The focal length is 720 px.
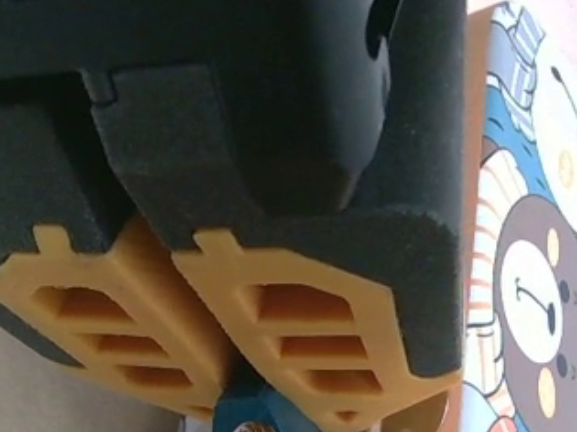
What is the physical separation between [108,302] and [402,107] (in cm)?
4.0

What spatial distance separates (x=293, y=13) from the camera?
0.04 metres

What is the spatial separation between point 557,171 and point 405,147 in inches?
4.81

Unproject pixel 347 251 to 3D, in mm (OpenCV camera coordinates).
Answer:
(5, 3, 61)

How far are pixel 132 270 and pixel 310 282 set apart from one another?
18 millimetres

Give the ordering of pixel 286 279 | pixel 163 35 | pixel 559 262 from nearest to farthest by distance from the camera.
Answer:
pixel 163 35
pixel 286 279
pixel 559 262

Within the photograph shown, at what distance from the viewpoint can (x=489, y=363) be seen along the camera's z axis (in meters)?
0.14

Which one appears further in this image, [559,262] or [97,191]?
[559,262]

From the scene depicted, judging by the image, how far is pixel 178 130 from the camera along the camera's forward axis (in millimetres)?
50

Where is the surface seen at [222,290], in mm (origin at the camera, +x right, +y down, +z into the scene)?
(-6, 7, 68)

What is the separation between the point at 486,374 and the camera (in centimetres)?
13.5

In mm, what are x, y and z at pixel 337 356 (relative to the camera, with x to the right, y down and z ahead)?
(6, 16, 83)

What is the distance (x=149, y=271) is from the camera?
0.234ft

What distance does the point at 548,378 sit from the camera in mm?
150

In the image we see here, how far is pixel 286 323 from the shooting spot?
7.4cm

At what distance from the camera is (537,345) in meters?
0.15

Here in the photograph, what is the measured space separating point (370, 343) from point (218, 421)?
3.2 centimetres

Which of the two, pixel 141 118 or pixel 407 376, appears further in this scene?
pixel 407 376

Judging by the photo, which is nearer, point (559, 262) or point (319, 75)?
point (319, 75)

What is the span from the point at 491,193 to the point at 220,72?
11.0 centimetres

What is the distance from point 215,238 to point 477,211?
0.301ft

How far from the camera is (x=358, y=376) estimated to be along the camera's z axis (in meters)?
0.09

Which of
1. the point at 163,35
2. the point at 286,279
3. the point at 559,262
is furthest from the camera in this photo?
the point at 559,262
